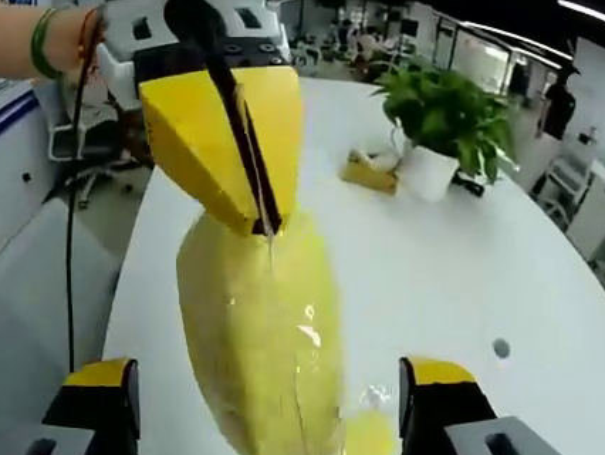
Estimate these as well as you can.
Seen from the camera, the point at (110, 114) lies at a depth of 154.5 cm.
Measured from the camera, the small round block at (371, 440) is 25.2 cm away.
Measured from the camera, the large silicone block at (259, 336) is 6.7 cm away.
